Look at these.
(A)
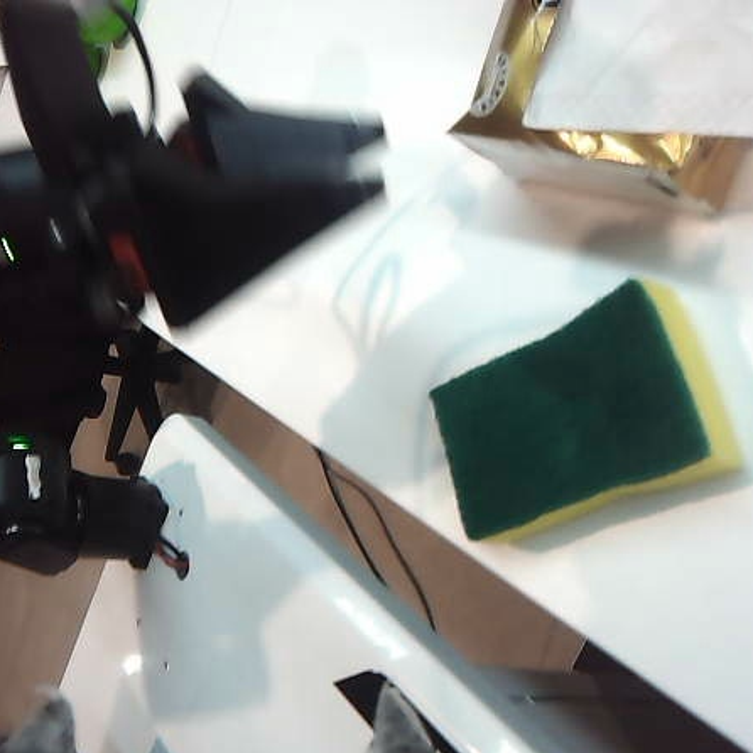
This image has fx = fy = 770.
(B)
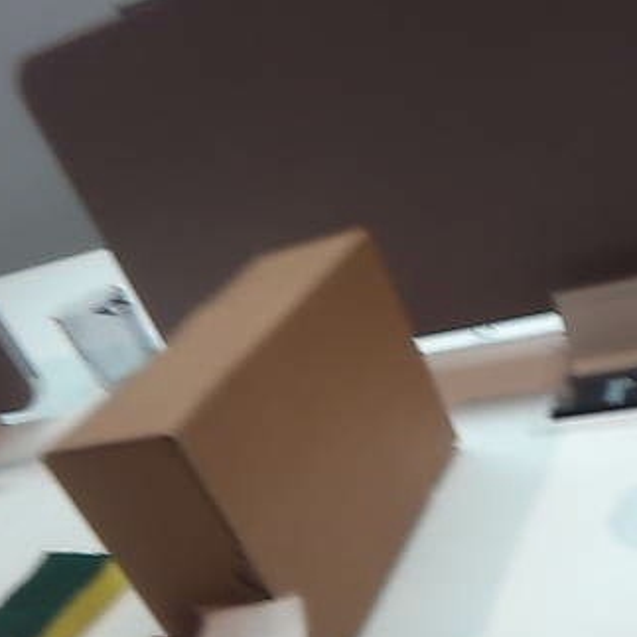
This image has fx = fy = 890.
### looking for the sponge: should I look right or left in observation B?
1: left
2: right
1

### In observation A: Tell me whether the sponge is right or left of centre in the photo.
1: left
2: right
2

